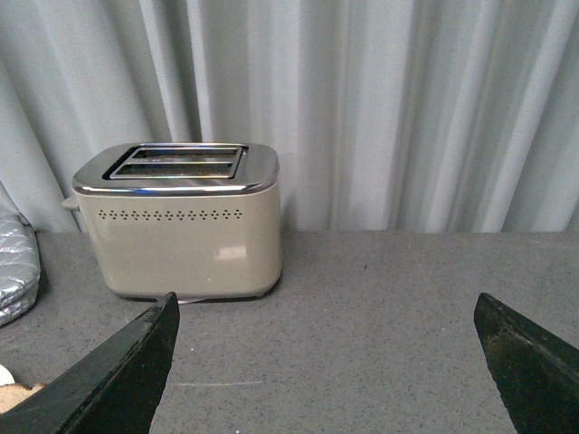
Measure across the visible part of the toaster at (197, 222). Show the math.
True span ≈ 24.2 cm
Endpoints: (84, 222), (280, 222)
Span in pixels = 280 − 84 = 196 px
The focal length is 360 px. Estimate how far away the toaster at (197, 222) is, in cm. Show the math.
Depth = focal length × true span ÷ span in pixels = 360 × 24.2 ÷ 196 = 44.4 cm
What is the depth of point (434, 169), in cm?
63.3
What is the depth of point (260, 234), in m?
0.452
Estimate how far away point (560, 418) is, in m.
0.072
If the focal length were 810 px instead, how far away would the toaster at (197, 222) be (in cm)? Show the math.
Depth = focal length × true span ÷ span in pixels = 810 × 24.2 ÷ 196 = 100.0 cm
